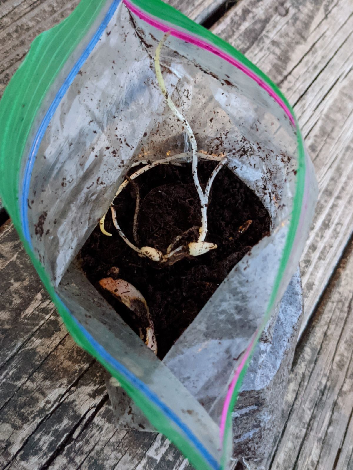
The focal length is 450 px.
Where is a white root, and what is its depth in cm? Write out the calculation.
Position in the image: (203, 196)
Endpoints: (167, 33), (167, 260)
Size in pixels = 260 - 33 = 227 px
Actual size ≈ 9.0 cm
Distance = focal length × actual size / size in pixels = 450 × 9.0 / 227 = 17.8 cm
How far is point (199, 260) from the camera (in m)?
0.182
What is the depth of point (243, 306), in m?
0.147
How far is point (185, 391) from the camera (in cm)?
14.3
